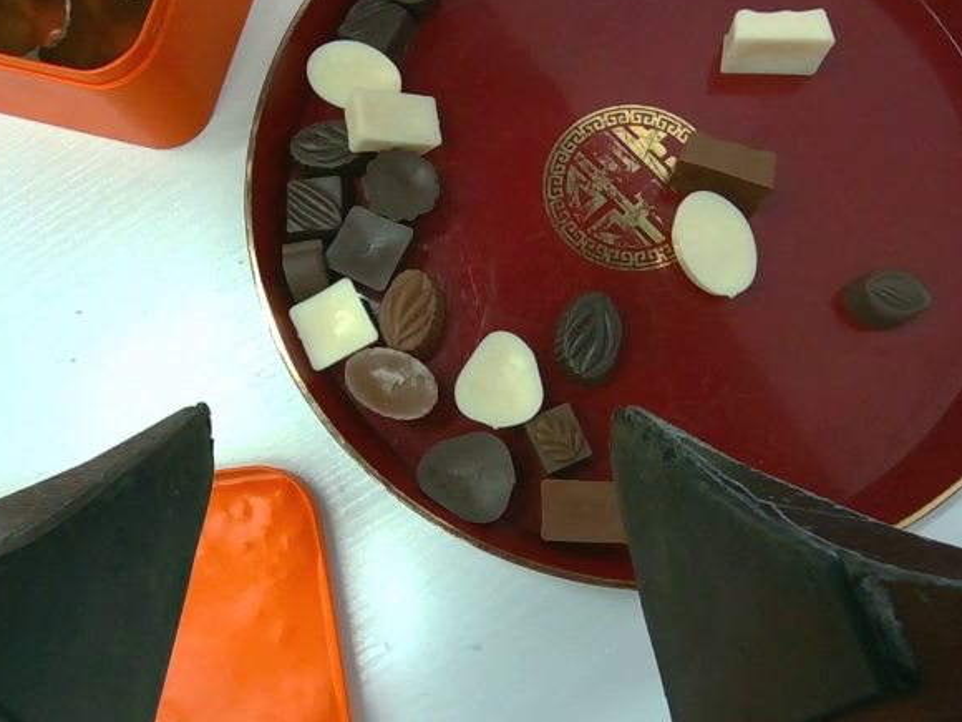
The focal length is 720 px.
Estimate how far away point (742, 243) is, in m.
0.260
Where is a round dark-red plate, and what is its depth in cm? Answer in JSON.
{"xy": [934, 186], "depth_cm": 27.2}
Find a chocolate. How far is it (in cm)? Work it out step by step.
Position in the image: (465, 477)
Edge pixels: (433, 447), (510, 499)
Size in the image = √((510 − 433)² + (499 − 447)²) = 93 px
True size ≈ 3.2 cm
Distance = focal length × true size ÷ size in the image = 720 × 3.2 ÷ 93 = 24.8 cm
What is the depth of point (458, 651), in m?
0.264
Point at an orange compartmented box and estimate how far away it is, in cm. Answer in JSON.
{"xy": [138, 97], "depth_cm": 27.6}
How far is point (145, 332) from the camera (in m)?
0.301
